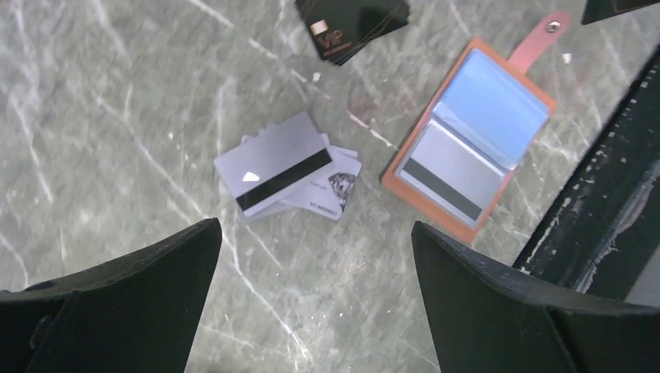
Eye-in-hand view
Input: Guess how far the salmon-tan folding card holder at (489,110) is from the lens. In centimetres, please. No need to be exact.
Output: 30 centimetres
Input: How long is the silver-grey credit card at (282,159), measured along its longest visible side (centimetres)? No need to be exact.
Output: 9 centimetres
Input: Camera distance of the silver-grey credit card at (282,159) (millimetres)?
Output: 278 millimetres
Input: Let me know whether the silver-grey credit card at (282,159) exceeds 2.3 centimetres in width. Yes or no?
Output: yes
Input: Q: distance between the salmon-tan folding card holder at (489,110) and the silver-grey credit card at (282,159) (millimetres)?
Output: 190 millimetres
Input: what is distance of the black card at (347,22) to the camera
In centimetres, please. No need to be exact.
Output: 28 centimetres
